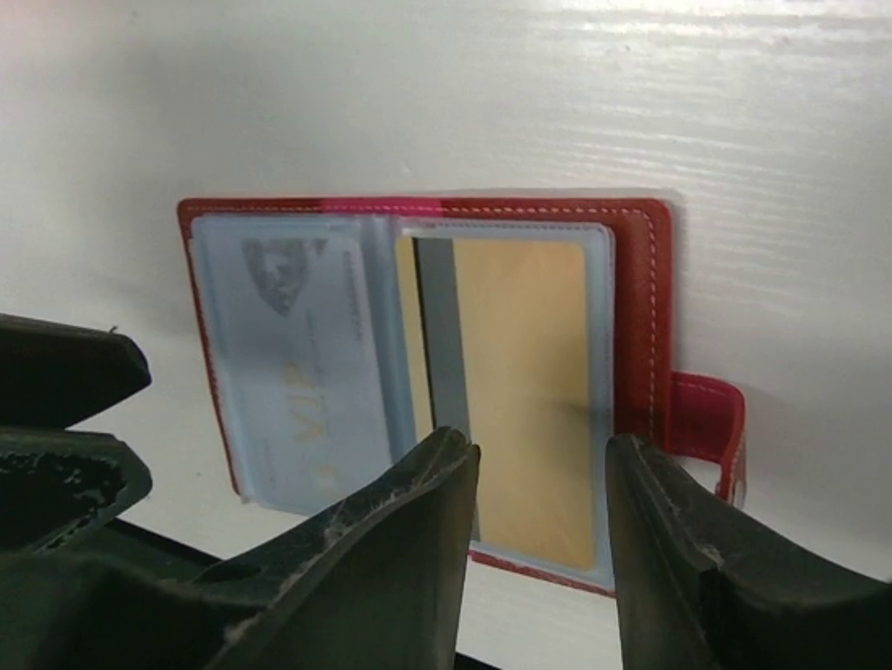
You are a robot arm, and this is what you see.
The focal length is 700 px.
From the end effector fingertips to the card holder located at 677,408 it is 1.6 inches.
